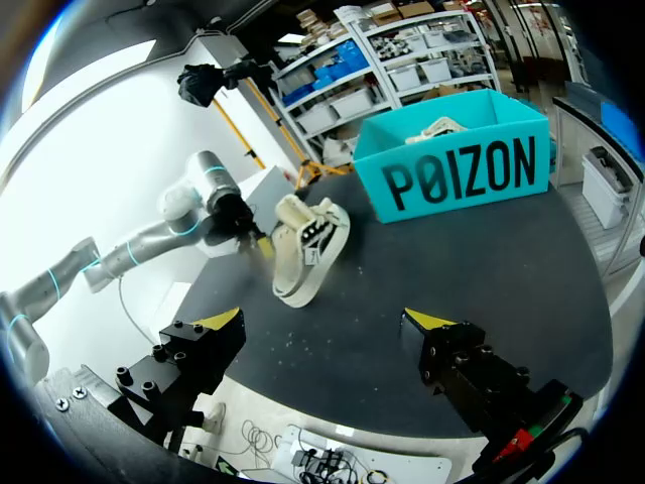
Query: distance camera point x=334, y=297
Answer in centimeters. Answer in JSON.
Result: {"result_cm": 37.5}
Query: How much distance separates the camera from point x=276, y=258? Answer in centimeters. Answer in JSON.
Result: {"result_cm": 42.4}
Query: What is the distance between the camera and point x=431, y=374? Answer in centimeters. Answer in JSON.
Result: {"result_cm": 6.7}
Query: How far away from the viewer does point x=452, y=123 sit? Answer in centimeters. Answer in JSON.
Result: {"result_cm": 39.6}
